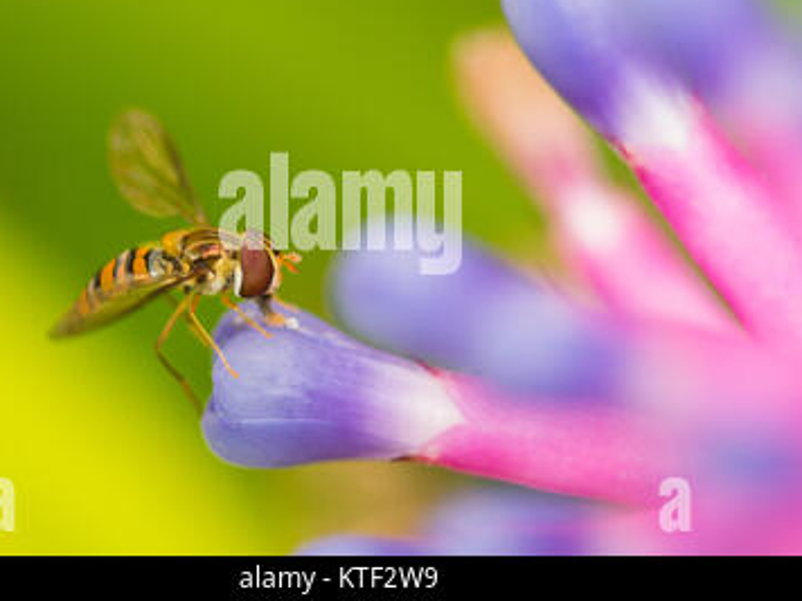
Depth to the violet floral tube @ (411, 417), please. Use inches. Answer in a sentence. The violet floral tube @ (411, 417) sits about 4 inches away.
